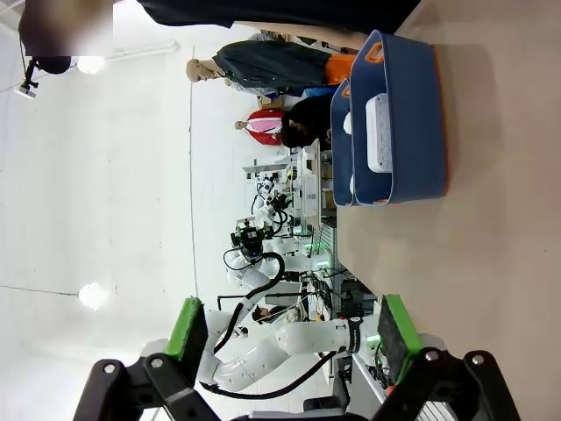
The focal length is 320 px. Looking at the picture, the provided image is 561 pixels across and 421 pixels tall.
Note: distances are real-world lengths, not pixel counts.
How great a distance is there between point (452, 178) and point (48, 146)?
5257mm

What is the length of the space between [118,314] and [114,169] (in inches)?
89.82

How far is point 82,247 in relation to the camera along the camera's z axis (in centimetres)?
420.0

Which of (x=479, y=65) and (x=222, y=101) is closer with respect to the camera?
(x=479, y=65)

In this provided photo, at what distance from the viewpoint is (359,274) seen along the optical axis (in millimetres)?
915

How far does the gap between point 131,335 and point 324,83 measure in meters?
4.731

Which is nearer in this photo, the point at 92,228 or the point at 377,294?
the point at 377,294

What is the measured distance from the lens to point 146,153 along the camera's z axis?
4470 mm

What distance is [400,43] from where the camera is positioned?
40.5 cm

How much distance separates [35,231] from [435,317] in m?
5.283

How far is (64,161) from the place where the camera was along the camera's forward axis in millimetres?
4006

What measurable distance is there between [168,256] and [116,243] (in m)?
0.863

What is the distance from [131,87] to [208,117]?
1.326 meters

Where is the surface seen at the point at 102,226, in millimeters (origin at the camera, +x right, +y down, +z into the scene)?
(-2720, 153, 4307)

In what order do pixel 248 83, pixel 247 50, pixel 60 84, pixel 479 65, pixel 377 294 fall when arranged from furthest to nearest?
pixel 60 84 → pixel 248 83 → pixel 247 50 → pixel 377 294 → pixel 479 65

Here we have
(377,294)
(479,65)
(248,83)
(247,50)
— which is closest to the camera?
(479,65)

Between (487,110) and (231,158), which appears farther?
(231,158)

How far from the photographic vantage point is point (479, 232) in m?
0.351

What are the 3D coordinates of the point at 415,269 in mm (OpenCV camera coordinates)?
(246, 97, 544)

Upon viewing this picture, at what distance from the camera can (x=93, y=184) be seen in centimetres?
421.5

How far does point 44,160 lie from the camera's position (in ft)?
12.695

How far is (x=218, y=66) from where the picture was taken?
6.283ft

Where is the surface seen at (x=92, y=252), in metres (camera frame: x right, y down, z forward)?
(-2.890, 0.543, 4.262)
